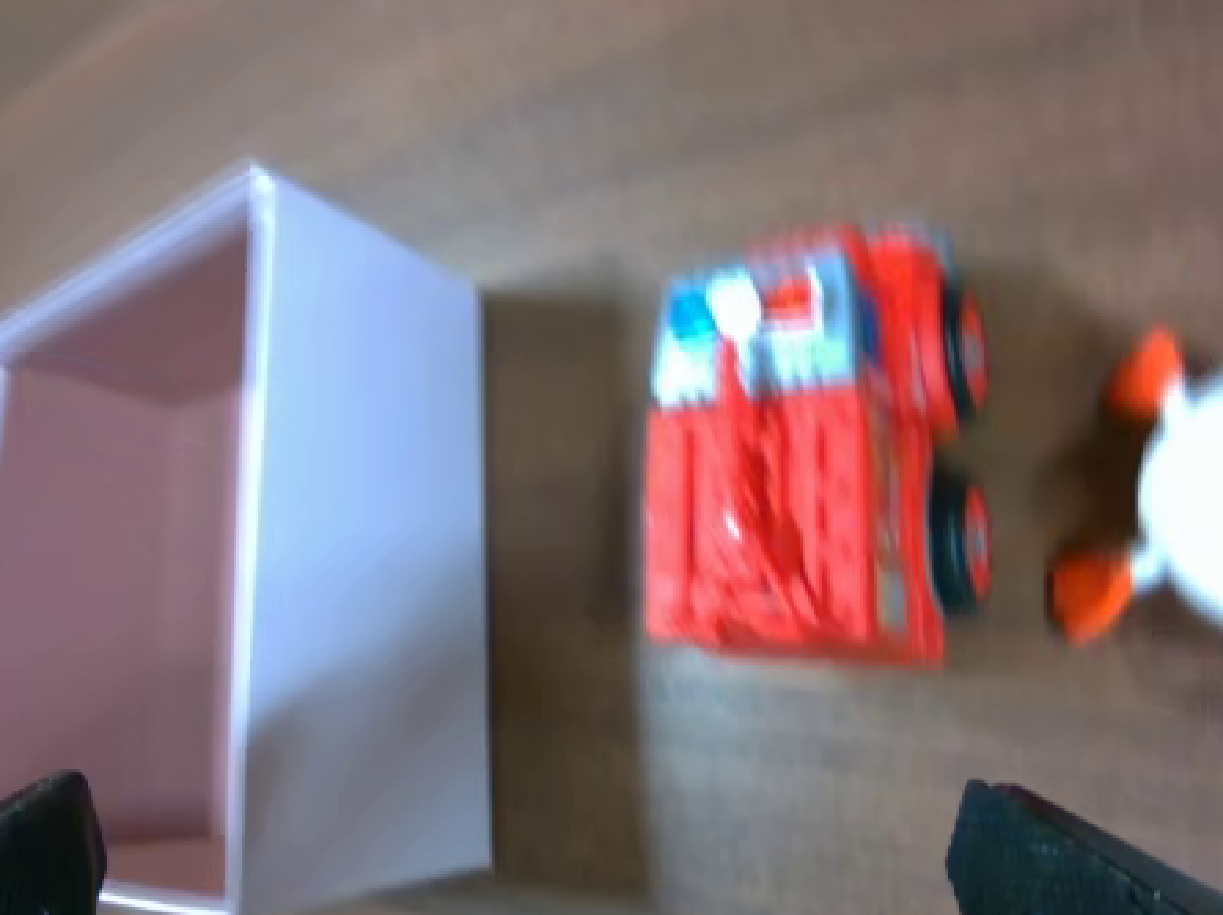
I'm curious how wide the red toy fire truck is. Tell me briefly. -> Approximately 58mm.
What's the camera depth reading for the red toy fire truck? Tell me briefly. -> About 158mm from the camera.
